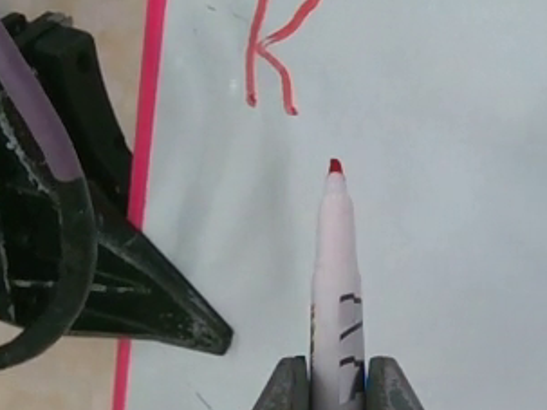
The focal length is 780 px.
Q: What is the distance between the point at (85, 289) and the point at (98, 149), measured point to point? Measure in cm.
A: 7.6 cm.
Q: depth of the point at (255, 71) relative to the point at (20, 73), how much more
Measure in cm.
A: 4.7 cm.
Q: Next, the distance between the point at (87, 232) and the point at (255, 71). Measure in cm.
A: 6.7 cm.
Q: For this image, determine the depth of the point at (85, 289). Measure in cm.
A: 22.2 cm.
